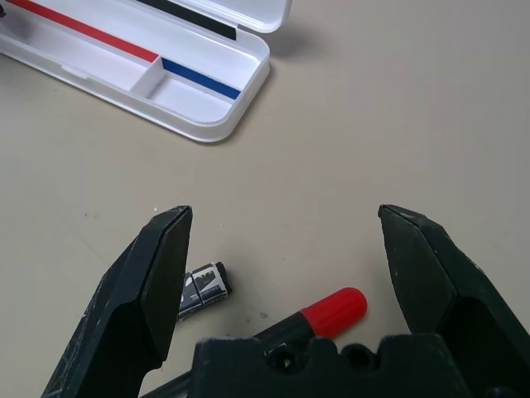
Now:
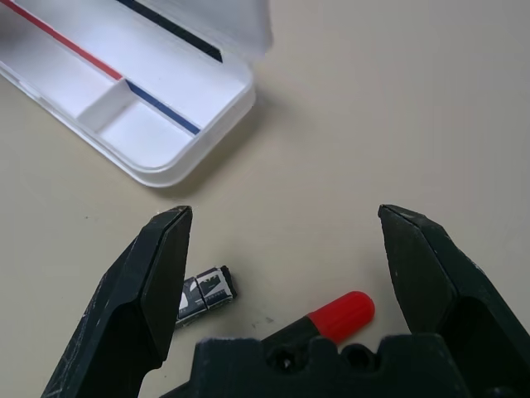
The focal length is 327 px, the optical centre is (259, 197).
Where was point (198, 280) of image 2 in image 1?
[193, 276]
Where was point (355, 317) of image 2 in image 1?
[348, 313]
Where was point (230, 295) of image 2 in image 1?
[225, 291]
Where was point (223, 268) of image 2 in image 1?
[218, 264]
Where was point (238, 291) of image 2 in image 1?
[233, 286]
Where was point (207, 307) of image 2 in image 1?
[202, 302]
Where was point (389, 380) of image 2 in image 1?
on the gripper
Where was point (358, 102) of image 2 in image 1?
[357, 98]
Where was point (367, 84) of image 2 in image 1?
[366, 80]
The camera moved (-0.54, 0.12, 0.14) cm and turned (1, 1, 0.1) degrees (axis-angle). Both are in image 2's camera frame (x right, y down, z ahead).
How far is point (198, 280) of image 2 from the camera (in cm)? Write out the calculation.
Match in image 1: (193, 276)
Lens distortion: small
Corrected for the turn = (193, 276) rotated by (-1, -1, -0.1) degrees = (187, 282)
Shift in x = 187 - 198 = -11 px
Pixels from centre = 187 - 259 = -72 px
Depth = (focal length * move right - pixels from centre * move ahead) / shift = (327 * (-0.54) - (-72) * 0.14) / (-11) = (-176.58 - (-10.08)) / (-11) = -166.5 / (-11) = 15.1 cm
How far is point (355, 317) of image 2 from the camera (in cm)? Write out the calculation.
Match in image 1: (348, 313)
Lens distortion: small
Corrected for the turn = (348, 313) rotated by (-1, -1, -0.1) degrees = (343, 319)
Shift in x = 343 - 355 = -12 px
Pixels from centre = 343 - 259 = 84 px
Depth = (focal length * move right - pixels from centre * move ahead) / shift = (327 * (-0.54) - 84 * 0.14) / (-12) = (-176.58 - 11.76) / (-12) = -188.34 / (-12) = 15.7 cm
